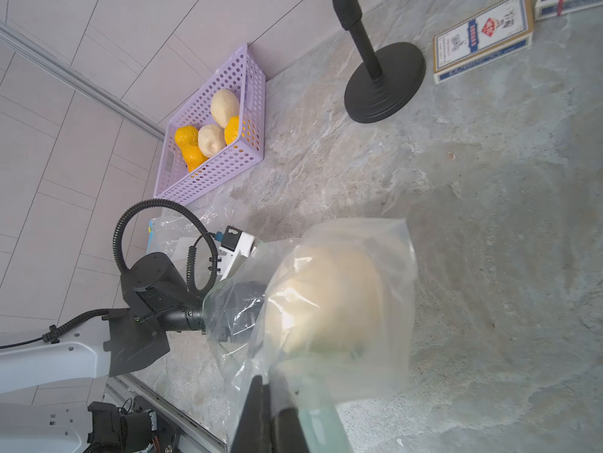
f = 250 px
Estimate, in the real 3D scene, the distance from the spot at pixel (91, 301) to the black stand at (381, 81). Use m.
roughly 0.872 metres
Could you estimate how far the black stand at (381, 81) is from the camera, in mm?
401 millimetres, roughly.
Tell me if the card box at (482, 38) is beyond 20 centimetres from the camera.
Yes.
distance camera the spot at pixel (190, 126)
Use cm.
Roughly 70.7 centimetres from the viewpoint.
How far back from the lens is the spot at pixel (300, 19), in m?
About 0.524 metres.
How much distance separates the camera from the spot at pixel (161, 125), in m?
Estimated at 0.835 metres.
